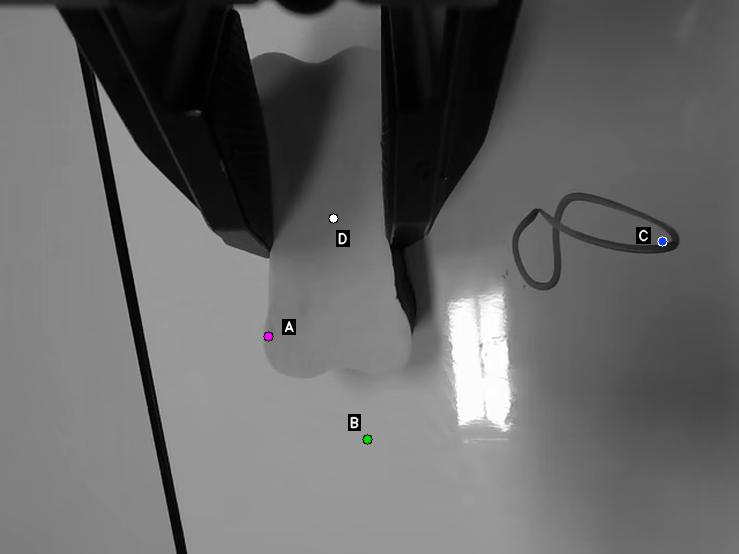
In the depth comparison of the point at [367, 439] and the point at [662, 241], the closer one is the point at [662, 241].
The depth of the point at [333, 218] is 92 mm.
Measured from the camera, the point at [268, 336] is 98 mm away.
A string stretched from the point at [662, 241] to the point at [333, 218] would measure 68 mm.
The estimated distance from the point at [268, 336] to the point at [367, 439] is 44 mm.
